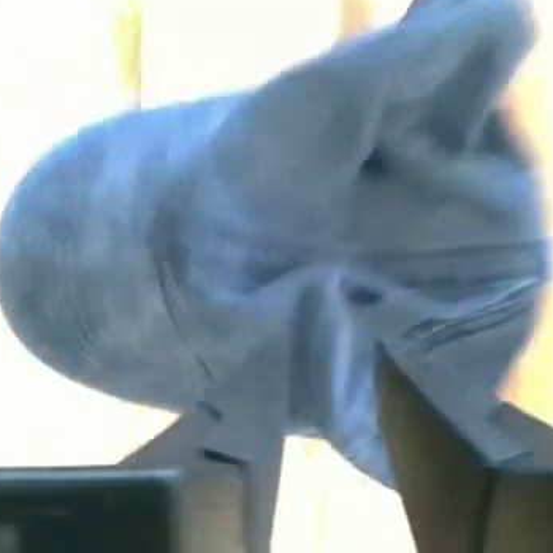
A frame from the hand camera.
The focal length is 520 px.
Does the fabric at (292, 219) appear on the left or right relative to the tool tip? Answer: Left.
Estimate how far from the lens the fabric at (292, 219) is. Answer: 15.7cm.
